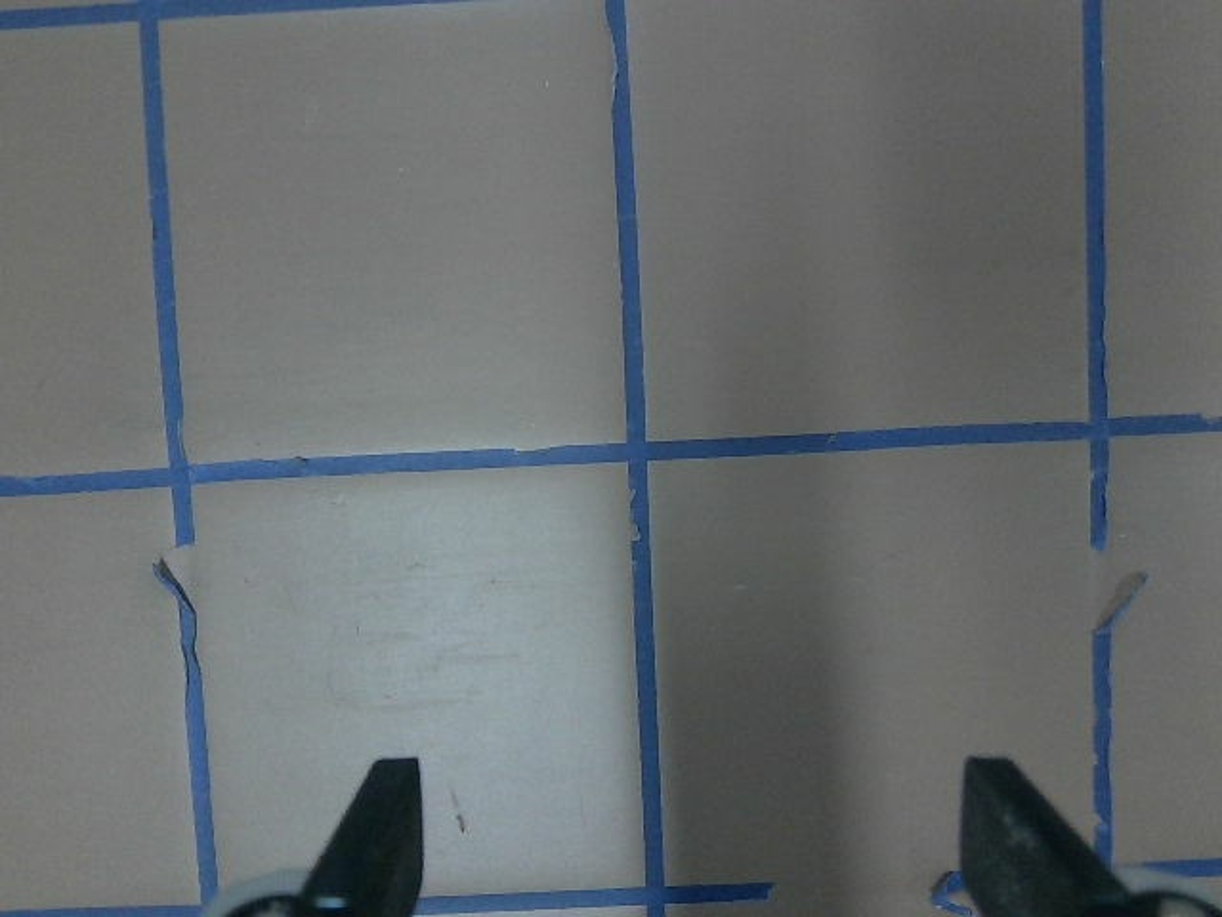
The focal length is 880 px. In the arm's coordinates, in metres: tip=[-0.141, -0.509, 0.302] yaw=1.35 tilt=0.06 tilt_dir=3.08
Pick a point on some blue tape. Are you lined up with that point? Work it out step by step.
Blue tape: pixel (188, 621)
Where the gripper would land: (646, 544)
Error right in the picture ≈ -0.243 m
Error up in the picture ≈ -0.038 m
Picture right, in the arm's axes = (cos(yaw), sin(yaw)) = (cos(1.35), sin(1.35)) = (0.219, 0.976)
Picture up, in the arm's axes = (-sin(yaw), cos(yaw)) = (-0.976, 0.219)
Move = error right × picture right + error up × picture up = -0.243 × (0.219, 0.976) + (-0.038) × (-0.976, 0.219) = (-0.016, -0.245) m
Target = tip + move = (-0.141, -0.509) + (-0.016, -0.245) = (-0.157, -0.754) m
Length of the move = √((-0.016)² + (-0.245)²) = 0.246 m
Lined up (within 0.02 m)? 0.246 ≥ 0.02, so no
